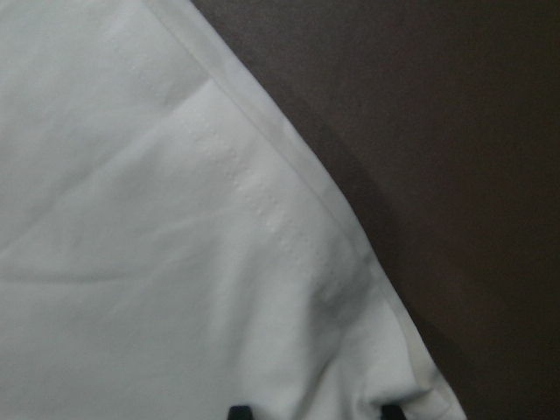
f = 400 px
Say the depth of pixel (x=57, y=276). No need to be exact. ~6 inches
Say the depth of pixel (x=377, y=218). No need to be exact. ~6 inches
Say the depth of pixel (x=65, y=92). No need to be exact. ~6 inches
Say the depth of pixel (x=215, y=317). No need to be exact. ~6 inches
Say the depth of pixel (x=206, y=175). No need to be exact. ~6 inches
Say the depth of pixel (x=2, y=332). No need to be exact. ~6 inches
What's the spatial distance between pixel (x=415, y=102) and pixel (x=215, y=317)? No need to be exact. ~4 inches
